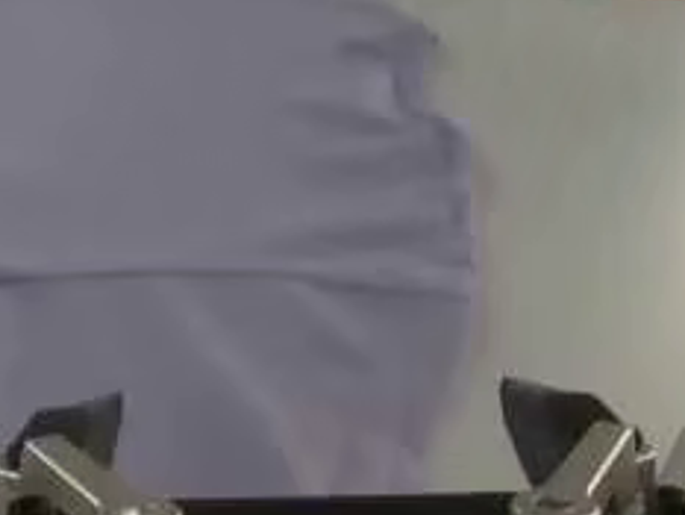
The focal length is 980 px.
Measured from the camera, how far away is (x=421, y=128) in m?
0.46

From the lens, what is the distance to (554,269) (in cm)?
38.0

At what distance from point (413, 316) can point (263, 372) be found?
2.52 inches

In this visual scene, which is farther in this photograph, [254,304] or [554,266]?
[554,266]

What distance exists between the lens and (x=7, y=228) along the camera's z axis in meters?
0.35

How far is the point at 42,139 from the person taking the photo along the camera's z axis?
40.5 cm

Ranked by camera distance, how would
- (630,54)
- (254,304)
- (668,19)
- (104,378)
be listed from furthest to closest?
1. (668,19)
2. (630,54)
3. (254,304)
4. (104,378)

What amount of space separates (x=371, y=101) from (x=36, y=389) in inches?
9.60

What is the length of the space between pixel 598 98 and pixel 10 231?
0.32 m

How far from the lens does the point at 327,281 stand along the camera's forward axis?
1.155 ft

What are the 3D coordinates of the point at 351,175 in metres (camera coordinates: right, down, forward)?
(0.003, -0.036, 0.417)

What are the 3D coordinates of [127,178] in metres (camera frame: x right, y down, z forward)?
(-0.087, -0.032, 0.390)

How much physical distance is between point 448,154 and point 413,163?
21 millimetres

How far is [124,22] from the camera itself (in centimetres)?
51.5

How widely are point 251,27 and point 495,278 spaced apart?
235 mm

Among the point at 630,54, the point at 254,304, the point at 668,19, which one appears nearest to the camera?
the point at 254,304

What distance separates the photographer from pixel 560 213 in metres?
0.42

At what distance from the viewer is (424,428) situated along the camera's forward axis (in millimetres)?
300

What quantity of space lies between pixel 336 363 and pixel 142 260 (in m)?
0.08

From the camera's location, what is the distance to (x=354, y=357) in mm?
321

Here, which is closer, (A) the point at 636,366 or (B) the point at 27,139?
(A) the point at 636,366

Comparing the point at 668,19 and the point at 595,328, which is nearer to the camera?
the point at 595,328

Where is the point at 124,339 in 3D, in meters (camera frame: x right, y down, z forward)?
(-0.070, 0.026, 0.310)
